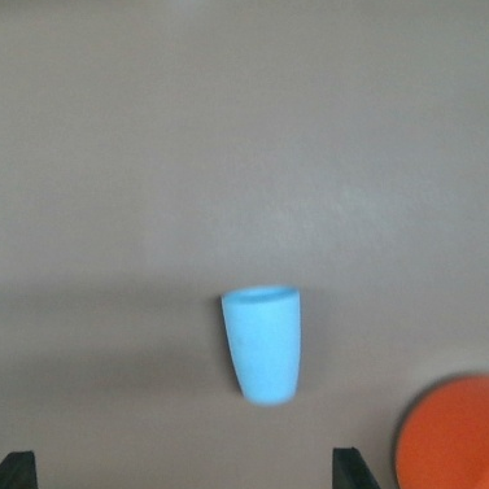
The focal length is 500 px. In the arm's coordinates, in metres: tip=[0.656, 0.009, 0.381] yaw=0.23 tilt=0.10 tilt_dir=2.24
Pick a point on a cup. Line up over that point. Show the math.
Cup: at (262, 344)
Spot straight below the gripper: (220, 320)
Gap right in the picture ≈ 0.041 m
Gap up in the picture ≈ -0.016 m
Picture right, in the arm's axes = (cos(yaw), sin(yaw)) = (cos(0.23), sin(0.23)) = (0.974, 0.228)
Picture up, in the arm's axes = (-sin(yaw), cos(yaw)) = (-0.228, 0.974)
Move = gap right × picture right + gap up × picture up = 0.041 × (0.974, 0.228) + (-0.016) × (-0.228, 0.974) = (0.044, -0.006) m
Target = tip + move = (0.656, 0.009) + (0.044, -0.006) = (0.700, 0.003) m
Distance to move = √(0.044² + (-0.006)²) = 0.044 m
Lined up already (within 0.02 m)? 0.044 ≥ 0.02, so no
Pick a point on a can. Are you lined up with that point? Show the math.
Can: at (488, 454)
Spot straight below the gripper: (220, 320)
Gap right in the picture ≈ 0.215 m
Gap up in the picture ≈ -0.091 m
Picture right, in the arm's axes = (cos(yaw), sin(yaw)) = (cos(0.23), sin(0.23)) = (0.974, 0.228)
Picture up, in the arm's axes = (-sin(yaw), cos(yaw)) = (-0.228, 0.974)
Move = gap right × picture right + gap up × picture up = 0.215 × (0.974, 0.228) + (-0.091) × (-0.228, 0.974) = (0.230, -0.040) m
Target = tip + move = (0.656, 0.009) + (0.230, -0.040) = (0.886, -0.031) m
Distance to move = √(0.230² + (-0.040)²) = 0.233 m
Lined up (within 0.02 m)? 0.233 ≥ 0.02, so no
